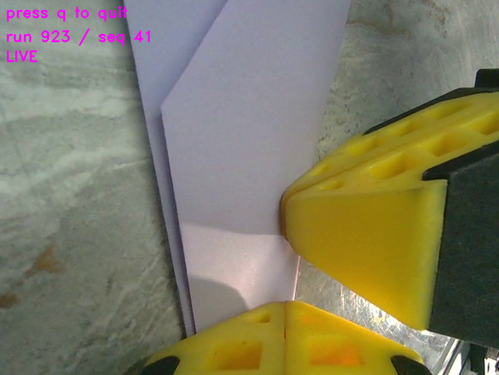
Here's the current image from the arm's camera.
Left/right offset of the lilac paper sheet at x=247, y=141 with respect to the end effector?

left 0.9 cm

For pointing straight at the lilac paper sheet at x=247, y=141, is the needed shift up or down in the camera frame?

up

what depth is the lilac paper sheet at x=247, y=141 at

about 8.1 cm

